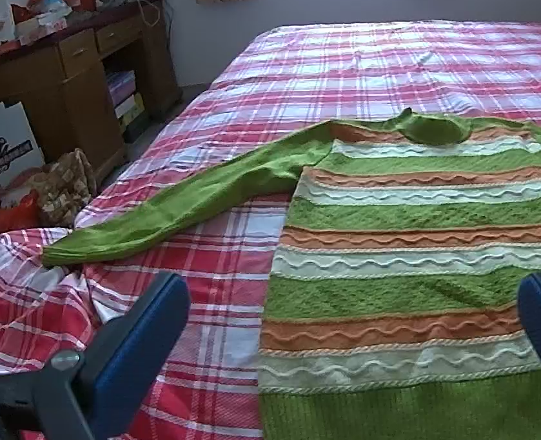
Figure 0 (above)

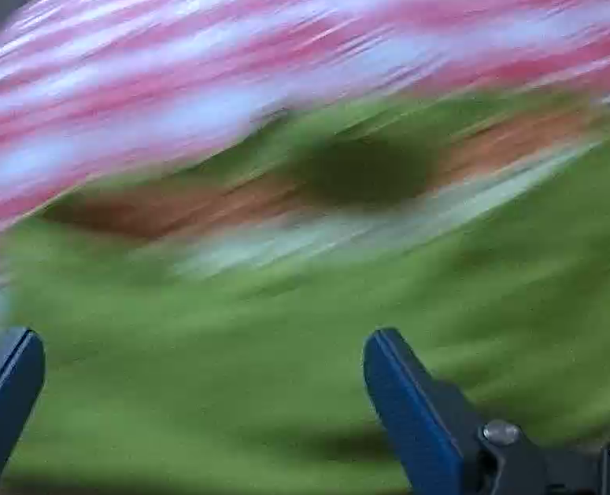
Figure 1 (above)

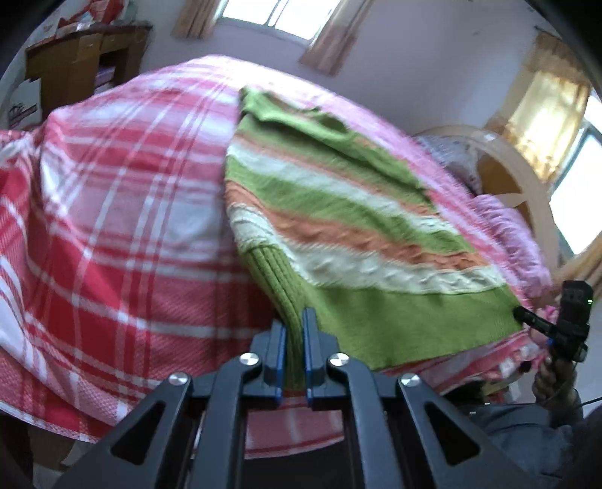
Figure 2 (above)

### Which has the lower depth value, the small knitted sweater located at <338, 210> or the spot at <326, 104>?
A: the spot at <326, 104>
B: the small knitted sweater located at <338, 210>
B

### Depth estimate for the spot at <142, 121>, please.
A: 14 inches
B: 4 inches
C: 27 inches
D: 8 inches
D

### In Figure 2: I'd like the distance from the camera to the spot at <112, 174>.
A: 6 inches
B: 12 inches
A

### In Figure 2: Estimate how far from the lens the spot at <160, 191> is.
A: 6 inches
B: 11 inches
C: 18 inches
A

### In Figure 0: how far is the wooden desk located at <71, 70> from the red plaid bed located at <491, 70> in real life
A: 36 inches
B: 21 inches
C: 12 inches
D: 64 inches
D

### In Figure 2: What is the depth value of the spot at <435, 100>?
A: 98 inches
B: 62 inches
B

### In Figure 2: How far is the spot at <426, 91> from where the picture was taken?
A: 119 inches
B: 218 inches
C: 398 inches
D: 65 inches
D

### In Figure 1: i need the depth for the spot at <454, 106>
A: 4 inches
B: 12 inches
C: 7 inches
B

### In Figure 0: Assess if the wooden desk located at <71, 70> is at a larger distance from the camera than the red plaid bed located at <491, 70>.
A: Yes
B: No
A

